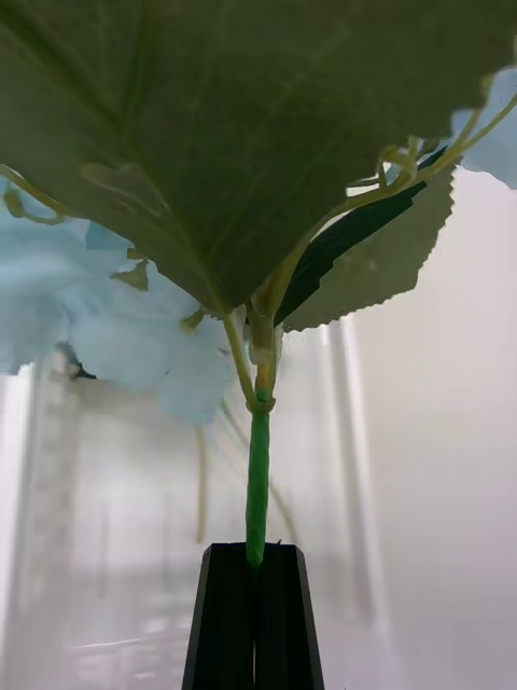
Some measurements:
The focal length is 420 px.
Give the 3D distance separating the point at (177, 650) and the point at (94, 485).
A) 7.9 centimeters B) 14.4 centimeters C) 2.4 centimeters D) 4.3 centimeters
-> B
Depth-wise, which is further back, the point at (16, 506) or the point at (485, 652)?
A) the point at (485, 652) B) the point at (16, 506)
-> A
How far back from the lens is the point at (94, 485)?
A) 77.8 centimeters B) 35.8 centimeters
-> B
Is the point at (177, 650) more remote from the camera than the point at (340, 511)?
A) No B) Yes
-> A
